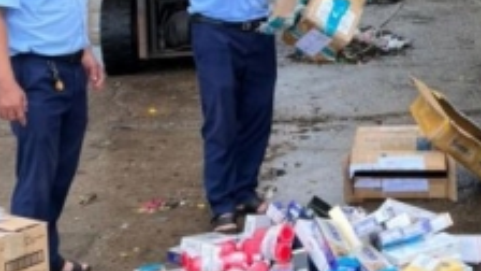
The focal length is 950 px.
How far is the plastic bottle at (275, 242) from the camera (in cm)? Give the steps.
Endpoints: (281, 223), (281, 262)
True size ≈ 16.5 cm
Size in the image = 262 - 223 = 39 px
Depth = focal length * true size / size in the image = 950 * 16.5 / 39 = 401.9 cm
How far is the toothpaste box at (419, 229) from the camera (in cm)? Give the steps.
Endpoints: (376, 237), (451, 216)
True size ≈ 34.3 cm
Size in the image = sqrt((451 - 376)^2 + (237 - 216)^2) = 78 px
Depth = focal length * true size / size in the image = 950 * 34.3 / 78 = 417.8 cm
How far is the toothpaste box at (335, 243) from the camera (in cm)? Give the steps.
Endpoints: (315, 217), (357, 267)
True size ≈ 26.9 cm
Size in the image = sqrt((357 - 315)^2 + (267 - 217)^2) = 65 px
Depth = focal length * true size / size in the image = 950 * 26.9 / 65 = 393.2 cm
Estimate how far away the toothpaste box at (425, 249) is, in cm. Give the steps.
Endpoints: (384, 254), (456, 244)
True size ≈ 31.5 cm
Size in the image = sqrt((456 - 384)^2 + (254 - 244)^2) = 73 px
Depth = focal length * true size / size in the image = 950 * 31.5 / 73 = 409.9 cm
